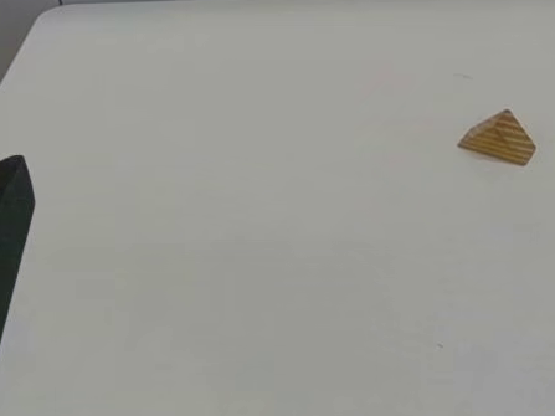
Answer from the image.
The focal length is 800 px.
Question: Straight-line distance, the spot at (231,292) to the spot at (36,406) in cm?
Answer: Approx. 11.9 centimetres

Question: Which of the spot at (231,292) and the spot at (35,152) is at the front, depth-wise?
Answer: The spot at (231,292)

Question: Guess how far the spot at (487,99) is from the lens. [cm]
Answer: Approx. 59.0 centimetres

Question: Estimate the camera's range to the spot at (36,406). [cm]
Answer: Approx. 39.4 centimetres

